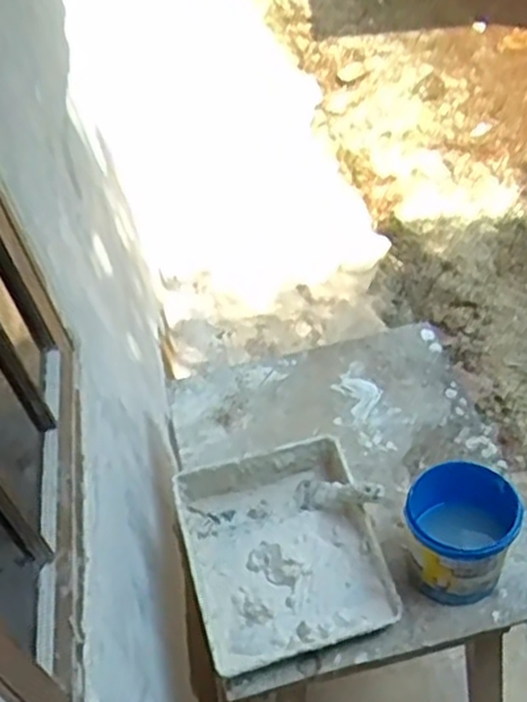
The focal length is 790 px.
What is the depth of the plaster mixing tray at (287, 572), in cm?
123.8
